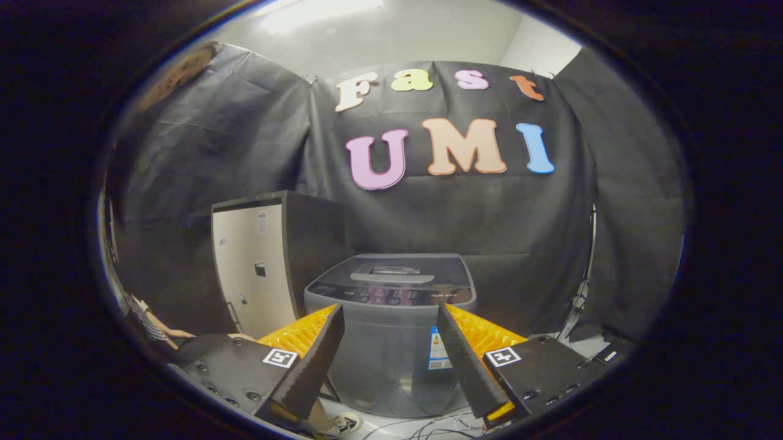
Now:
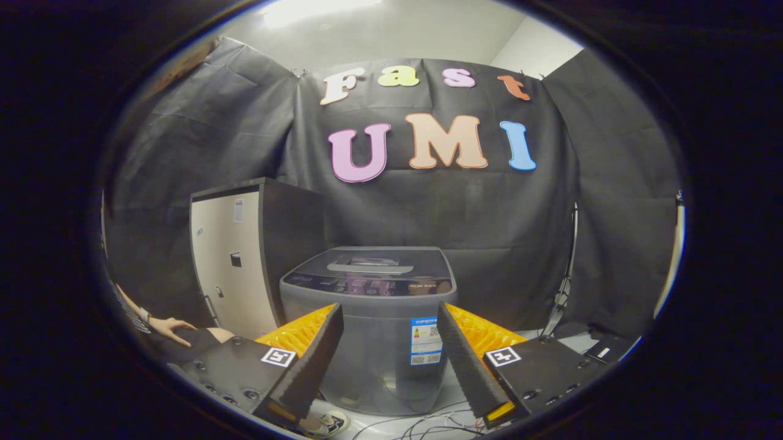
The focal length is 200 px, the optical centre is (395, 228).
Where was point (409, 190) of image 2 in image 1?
[429, 196]
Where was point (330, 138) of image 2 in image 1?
[348, 145]
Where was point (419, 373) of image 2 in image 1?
[434, 377]
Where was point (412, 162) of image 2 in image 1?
[431, 169]
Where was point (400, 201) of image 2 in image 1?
[420, 207]
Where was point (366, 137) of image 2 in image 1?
[384, 143]
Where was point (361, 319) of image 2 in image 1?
[382, 327]
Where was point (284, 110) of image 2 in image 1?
[300, 117]
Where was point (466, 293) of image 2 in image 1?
[485, 300]
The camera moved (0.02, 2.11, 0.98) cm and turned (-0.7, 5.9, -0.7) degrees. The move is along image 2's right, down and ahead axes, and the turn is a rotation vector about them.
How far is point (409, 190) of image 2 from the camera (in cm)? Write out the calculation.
Same point in image 1: (429, 196)
Lens distortion: small
With the camera's turn undone = (429, 196) rotated by (0.7, -5.9, 0.7) degrees = (409, 194)
Shift in y = 194 - 190 = 4 px, too small to triangulate
Depth ≈ 79.7 cm
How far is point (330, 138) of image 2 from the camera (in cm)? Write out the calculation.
Same point in image 1: (348, 145)
Lens distortion: too large to triangulate
Depth ≈ 82.7 cm
